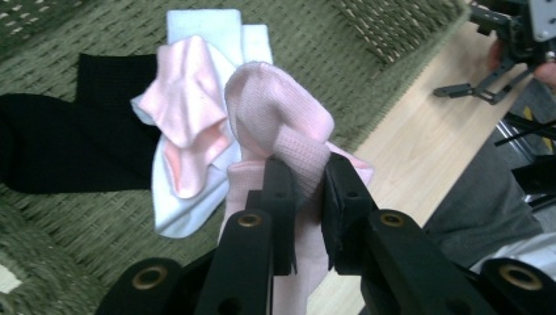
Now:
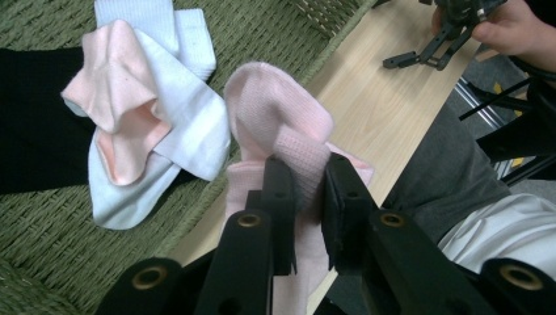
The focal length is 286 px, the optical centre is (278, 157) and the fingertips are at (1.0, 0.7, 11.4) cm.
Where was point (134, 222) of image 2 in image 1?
[187, 231]
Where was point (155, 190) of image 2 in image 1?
[208, 203]
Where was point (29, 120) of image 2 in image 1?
[102, 124]
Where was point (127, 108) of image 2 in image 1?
[202, 127]
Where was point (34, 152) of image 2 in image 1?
[102, 156]
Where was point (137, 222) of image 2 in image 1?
[190, 232]
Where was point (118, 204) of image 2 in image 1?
[177, 214]
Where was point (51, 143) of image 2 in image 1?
[118, 148]
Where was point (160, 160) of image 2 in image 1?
[217, 174]
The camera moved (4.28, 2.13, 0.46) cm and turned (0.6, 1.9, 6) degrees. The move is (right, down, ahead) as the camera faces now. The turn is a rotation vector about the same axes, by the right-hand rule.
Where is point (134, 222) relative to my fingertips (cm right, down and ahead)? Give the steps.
Match in image 1: (187, 231)
Lens distortion: small
With the camera's turn undone = (187, 231) rotated by (-0.6, -1.9, -6) degrees = (185, 245)
Parallax in x = 185 − 134 = 51 px
Pixels from centre = 185 − 278 = -93 px
Depth = (focal length × move right − pixels from centre × move ahead) / parallax = (286 × 4.28 − (-93) × 0.46) / 51 = (1224.08 − (-42.78)) / 51 = 1266.86 / 51 = 24.8 cm
Right of the camera = (x − centre x) × depth / focal length = (134 − 278) × 24.8 / 286 = -12.5 cm
Down from the camera = (y − centre y) × depth / focal length = (222 − 157) × 24.8 / 286 = 5.6 cm
Offset = (right, down, depth) − fingertips = (-12.5, 5.6, 24.8) − (1.0, 0.7, 11.4) = (-13.5, 4.9, 13.4) cm
Between the fingers? no
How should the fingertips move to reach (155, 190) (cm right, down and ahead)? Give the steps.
Match in image 1: (208, 203)
Lens distortion: small
With the camera's turn undone = (208, 203) rotated by (-0.6, -1.9, -6) degrees = (203, 214)
Parallax in x = 203 − 155 = 48 px
Pixels from centre = 203 − 278 = -75 px
Depth = (focal length × move right − pixels from centre × move ahead) / parallax = (286 × 4.28 − (-75) × 0.46) / 48 = (1224.08 − (-34.5)) / 48 = 1258.58 / 48 = 26.2 cm
Right of the camera = (x − centre x) × depth / focal length = (155 − 278) × 26.2 / 286 = -11.3 cm
Down from the camera = (y − centre y) × depth / focal length = (190 − 157) × 26.2 / 286 = 3.0 cm
Offset = (right, down, depth) − fingertips = (-11.3, 3.0, 26.2) − (1.0, 0.7, 11.4) = (-12.3, 2.3, 14.8) cm
Between the fingers? no
